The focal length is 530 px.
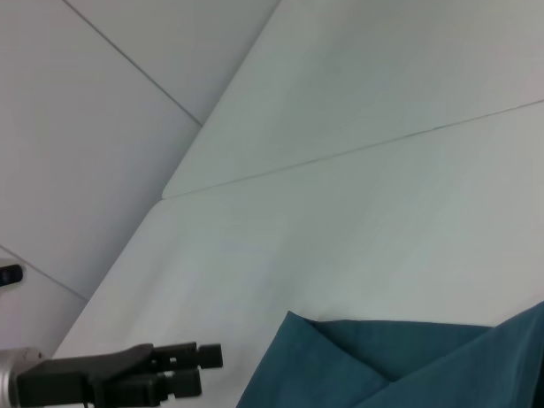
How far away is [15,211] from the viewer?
88.4 cm

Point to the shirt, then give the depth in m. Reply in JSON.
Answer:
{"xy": [409, 369], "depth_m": 0.348}

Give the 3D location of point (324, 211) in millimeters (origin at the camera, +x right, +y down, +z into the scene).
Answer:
(54, 8, 555)

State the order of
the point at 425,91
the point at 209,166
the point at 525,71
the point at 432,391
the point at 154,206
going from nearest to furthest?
the point at 432,391 → the point at 525,71 → the point at 425,91 → the point at 209,166 → the point at 154,206

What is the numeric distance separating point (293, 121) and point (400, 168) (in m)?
0.279

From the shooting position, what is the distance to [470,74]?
526 millimetres

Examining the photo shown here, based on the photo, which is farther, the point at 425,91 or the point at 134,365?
the point at 425,91

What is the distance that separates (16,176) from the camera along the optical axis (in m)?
0.885

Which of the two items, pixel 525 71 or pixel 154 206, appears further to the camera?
pixel 154 206

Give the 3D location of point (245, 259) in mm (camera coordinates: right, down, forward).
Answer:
(-30, 64, 611)

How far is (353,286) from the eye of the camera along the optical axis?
1.481 ft

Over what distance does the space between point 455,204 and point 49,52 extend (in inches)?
29.69

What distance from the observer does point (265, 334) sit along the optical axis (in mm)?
496

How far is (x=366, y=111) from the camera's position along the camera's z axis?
626mm

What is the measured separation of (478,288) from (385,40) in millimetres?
446

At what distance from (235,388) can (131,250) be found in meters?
0.477

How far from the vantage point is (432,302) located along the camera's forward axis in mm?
382

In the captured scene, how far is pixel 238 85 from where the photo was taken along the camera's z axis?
3.446 ft
